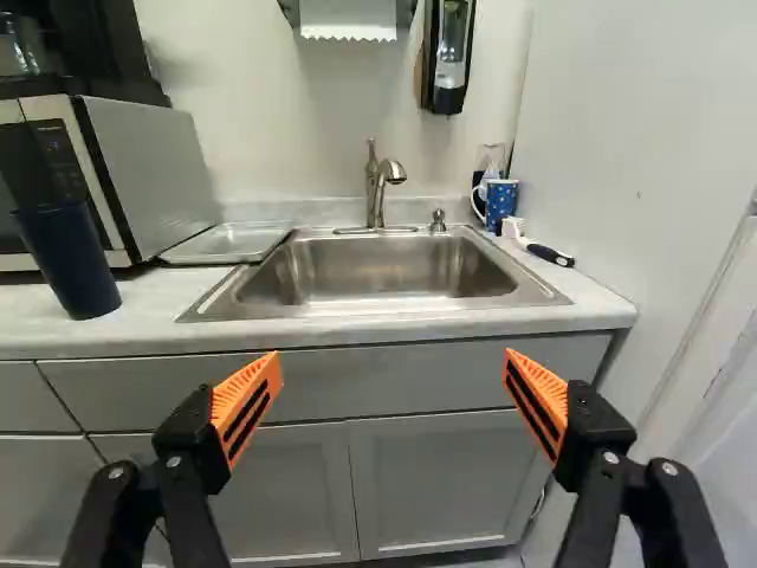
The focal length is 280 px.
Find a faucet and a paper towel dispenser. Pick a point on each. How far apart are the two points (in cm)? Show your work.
Faucet: pixel (393, 170), depth ≈ 62.4 cm
Paper towel dispenser: pixel (451, 18), depth ≈ 66.6 cm
Gap across the image ≈ 41.8 cm
Depth gap = 66.6 − 62.4 = 4.2 cm
Distance = √(gap across the image² + depth gap²) = √(41.8² + 4.2²) = 42.0 cm
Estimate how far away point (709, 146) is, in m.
0.337
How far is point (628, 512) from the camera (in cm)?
10.7
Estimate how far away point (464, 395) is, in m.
0.494
